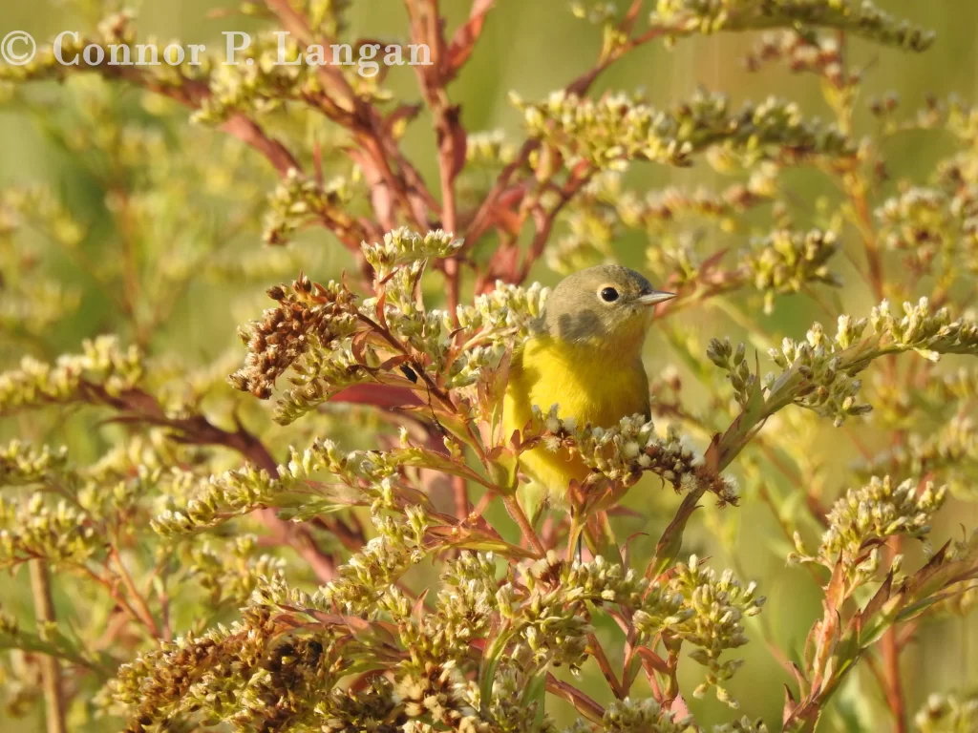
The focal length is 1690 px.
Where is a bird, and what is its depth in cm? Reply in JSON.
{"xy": [581, 368], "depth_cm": 42.9}
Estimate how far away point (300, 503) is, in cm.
33.7
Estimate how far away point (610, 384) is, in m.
0.435
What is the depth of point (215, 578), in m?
0.395
